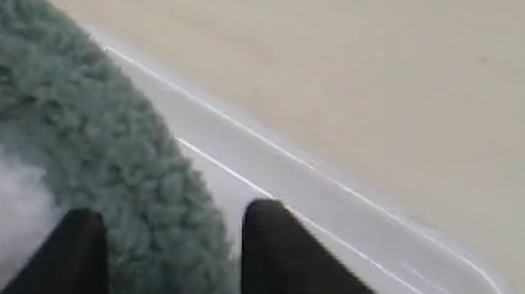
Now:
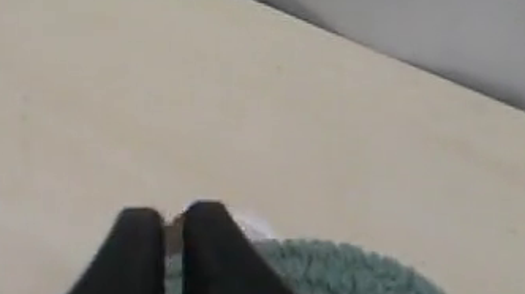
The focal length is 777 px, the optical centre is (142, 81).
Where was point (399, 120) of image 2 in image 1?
out of view
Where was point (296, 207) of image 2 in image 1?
out of view
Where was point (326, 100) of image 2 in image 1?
out of view
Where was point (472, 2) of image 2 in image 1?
out of view
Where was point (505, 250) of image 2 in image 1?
out of view
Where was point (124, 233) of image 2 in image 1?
on the gripper
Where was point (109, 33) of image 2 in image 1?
out of view
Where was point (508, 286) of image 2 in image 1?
out of view
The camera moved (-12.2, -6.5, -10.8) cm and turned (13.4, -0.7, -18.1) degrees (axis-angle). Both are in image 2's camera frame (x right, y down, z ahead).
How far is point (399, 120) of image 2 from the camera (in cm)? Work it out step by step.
In image 1: out of view, so can't triangulate
Depth ≈ 49.0 cm
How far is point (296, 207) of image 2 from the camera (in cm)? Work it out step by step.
In image 1: out of view, so can't triangulate
Depth ≈ 45.1 cm
